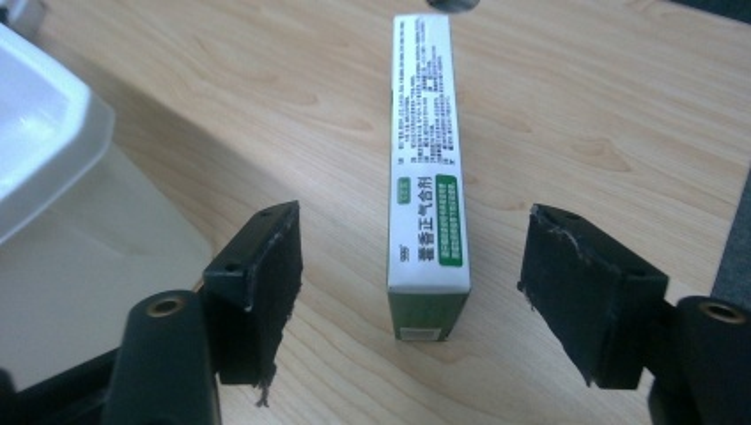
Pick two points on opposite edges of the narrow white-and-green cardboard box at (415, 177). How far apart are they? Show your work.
Physical span ~ 2.7 cm
Opposite edges: (390, 177), (461, 177)
Span in pixels = 461 - 390 = 71 px
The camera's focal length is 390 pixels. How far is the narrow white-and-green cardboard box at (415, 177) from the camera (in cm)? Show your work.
Distance from the camera = focal length * physical span / span in pixels = 390 * 2.7 / 71 = 14.8 cm
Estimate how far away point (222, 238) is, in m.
0.240
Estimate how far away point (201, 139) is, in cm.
27.9
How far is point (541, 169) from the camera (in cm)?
25.4
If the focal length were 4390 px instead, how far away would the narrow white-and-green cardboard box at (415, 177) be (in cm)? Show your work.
Distance from the camera = focal length * physical span / span in pixels = 4390 * 2.7 / 71 = 166.9 cm
